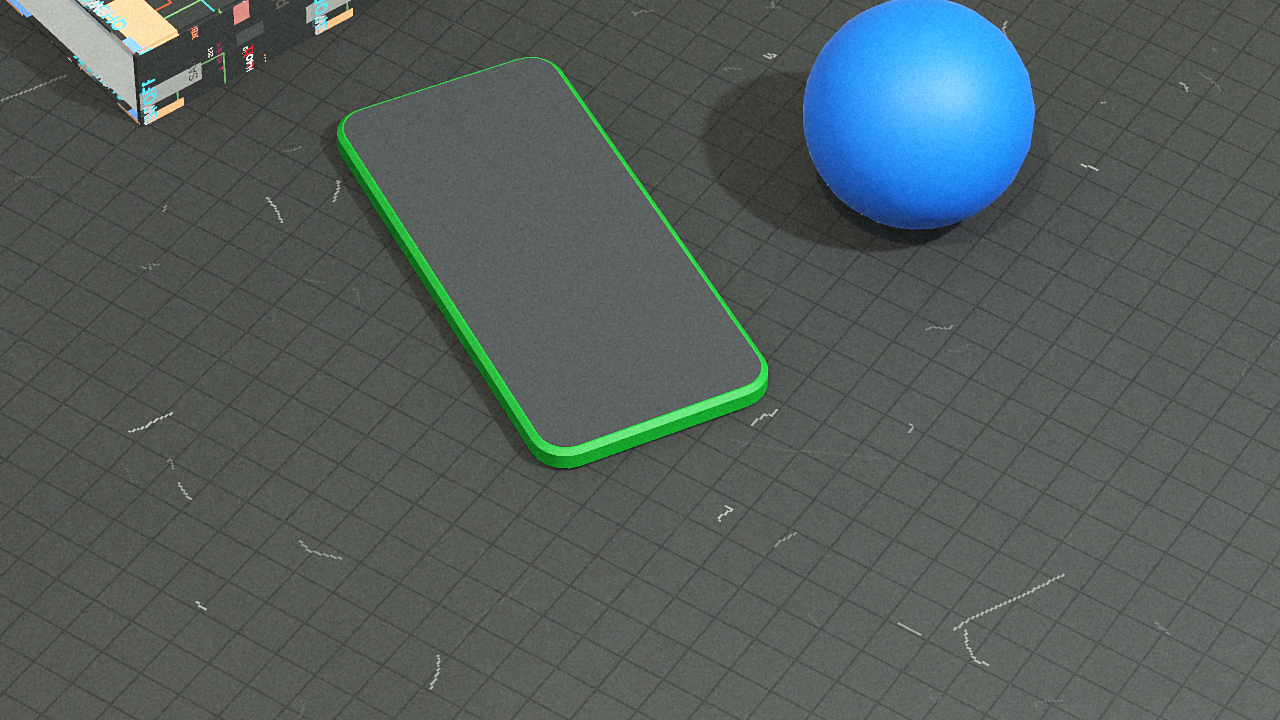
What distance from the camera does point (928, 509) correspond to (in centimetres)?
114.8

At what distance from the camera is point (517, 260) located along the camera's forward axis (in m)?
1.197

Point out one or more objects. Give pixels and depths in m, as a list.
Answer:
- phone (551, 262): 1.197 m

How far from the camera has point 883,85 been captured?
1176mm

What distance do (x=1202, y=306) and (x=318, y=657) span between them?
0.281 m

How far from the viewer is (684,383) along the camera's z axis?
116.6cm

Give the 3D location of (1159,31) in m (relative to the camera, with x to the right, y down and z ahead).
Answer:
(0.159, -0.101, 1.283)

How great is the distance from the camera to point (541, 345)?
117.4cm

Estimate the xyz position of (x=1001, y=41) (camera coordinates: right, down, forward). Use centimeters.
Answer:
(10.3, -9.1, 119.2)

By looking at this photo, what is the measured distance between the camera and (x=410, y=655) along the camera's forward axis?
1.108 meters

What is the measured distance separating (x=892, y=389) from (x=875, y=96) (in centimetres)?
8.2

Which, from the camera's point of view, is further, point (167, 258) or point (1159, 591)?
point (167, 258)

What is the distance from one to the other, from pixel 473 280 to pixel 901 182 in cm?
12.4

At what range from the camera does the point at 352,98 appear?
125.2cm

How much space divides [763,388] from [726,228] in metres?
0.068

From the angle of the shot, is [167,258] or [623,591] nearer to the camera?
[623,591]

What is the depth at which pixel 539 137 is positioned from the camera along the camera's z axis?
123.1 cm
